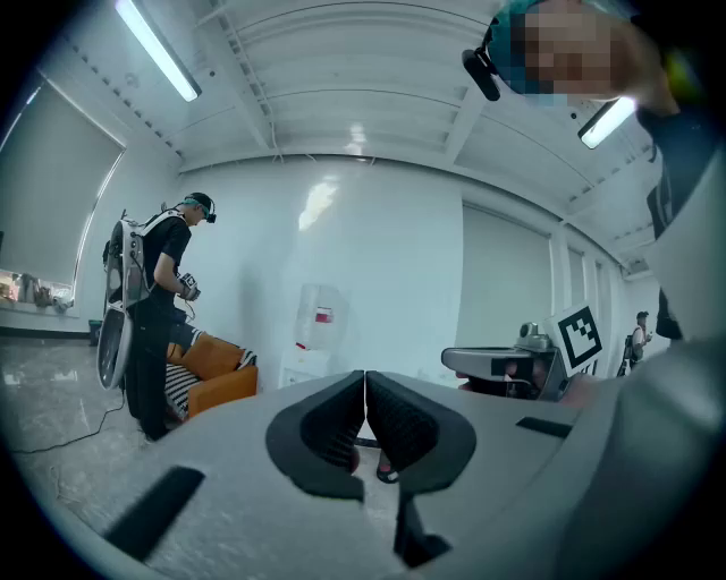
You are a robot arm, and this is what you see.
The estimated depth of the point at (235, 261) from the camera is 1.5 m.
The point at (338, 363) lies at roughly 1.3 m from the camera.
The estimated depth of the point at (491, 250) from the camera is 1.4 m.
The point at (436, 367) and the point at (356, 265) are 1.1 m apart.
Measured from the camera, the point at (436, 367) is 1.2 m away.
